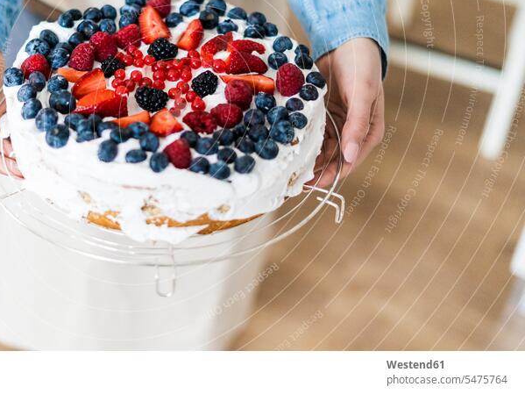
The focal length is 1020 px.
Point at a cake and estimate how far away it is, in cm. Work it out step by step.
Position in the image: (165, 114)
Opposite edges: (7, 109), (322, 119)
Size in the image = √((322 - 7)² + (119 - 109)²) = 315 px
Real size ≈ 24.8 cm
Distance from the camera = focal length × real size / size in the image = 1020 × 24.8 / 315 = 80.3 cm
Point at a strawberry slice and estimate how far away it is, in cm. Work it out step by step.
Position in the image: (253, 82)
Opposite edges: (221, 75), (273, 86)
Size in the image = √((273 - 221)² + (86 - 75)²) = 53 px
Real size ≈ 4.3 cm
Distance from the camera = focal length × real size / size in the image = 1020 × 4.3 / 53 = 82.8 cm
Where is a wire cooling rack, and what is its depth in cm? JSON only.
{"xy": [152, 250], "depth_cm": 90.7}
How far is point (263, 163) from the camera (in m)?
0.78
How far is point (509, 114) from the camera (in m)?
0.92
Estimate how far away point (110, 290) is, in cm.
101.9
